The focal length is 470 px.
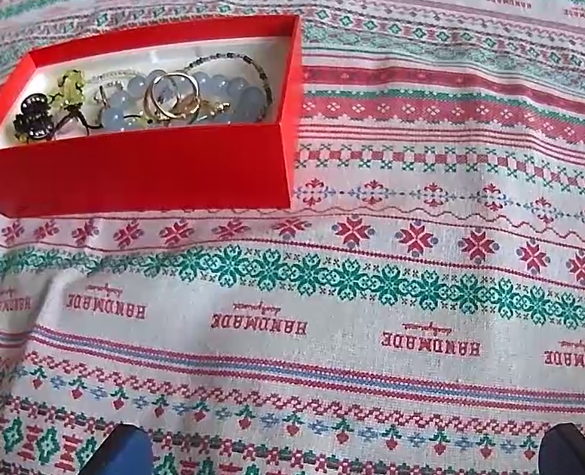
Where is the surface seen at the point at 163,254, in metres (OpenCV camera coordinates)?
(-0.062, 0.007, 0.217)

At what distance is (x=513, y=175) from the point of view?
0.737 ft

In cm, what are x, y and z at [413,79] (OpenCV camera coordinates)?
(7.3, -10.1, 27.3)

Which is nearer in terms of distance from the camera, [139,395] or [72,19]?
[139,395]

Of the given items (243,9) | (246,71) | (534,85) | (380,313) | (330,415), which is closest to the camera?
(330,415)

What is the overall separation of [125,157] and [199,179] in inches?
1.49

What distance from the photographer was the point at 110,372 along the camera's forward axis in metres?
0.187

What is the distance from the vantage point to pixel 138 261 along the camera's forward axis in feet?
0.697

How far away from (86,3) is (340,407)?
44.3 cm

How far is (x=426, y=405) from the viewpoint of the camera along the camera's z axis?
0.168 metres

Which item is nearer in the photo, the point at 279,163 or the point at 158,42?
the point at 279,163

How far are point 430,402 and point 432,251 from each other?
0.069 m

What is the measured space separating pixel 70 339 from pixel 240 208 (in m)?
0.107

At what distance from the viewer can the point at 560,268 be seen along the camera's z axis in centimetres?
19.5

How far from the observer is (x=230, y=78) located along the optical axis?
0.237 m

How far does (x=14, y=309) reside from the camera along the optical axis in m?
0.209

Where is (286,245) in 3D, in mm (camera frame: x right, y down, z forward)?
(-3, 4, 208)

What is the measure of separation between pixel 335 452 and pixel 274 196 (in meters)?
0.124

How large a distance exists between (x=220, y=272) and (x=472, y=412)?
123 mm

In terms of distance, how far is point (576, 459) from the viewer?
2.85 inches

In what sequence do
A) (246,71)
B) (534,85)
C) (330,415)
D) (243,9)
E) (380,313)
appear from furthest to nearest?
(243,9)
(534,85)
(246,71)
(380,313)
(330,415)

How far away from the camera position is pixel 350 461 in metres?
0.159

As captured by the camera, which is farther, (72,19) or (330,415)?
(72,19)
